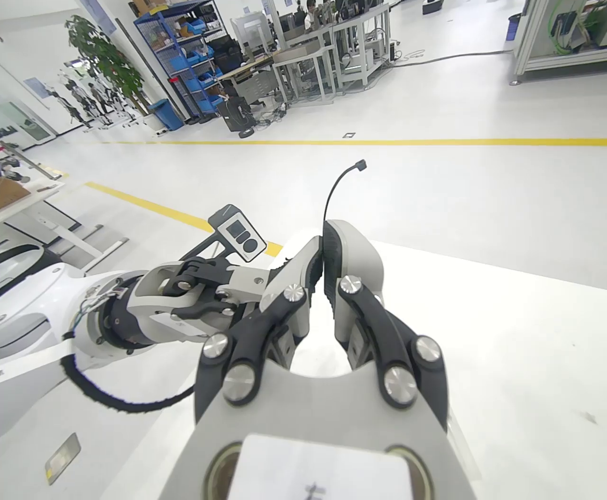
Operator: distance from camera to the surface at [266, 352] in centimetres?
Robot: About 6.7 centimetres from the camera.
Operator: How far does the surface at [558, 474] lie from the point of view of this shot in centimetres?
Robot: Somewhere near 21.4 centimetres.
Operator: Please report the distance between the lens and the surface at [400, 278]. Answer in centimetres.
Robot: Somewhere near 40.7 centimetres.
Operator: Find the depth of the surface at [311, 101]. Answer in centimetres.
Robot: Its depth is about 353.6 centimetres.
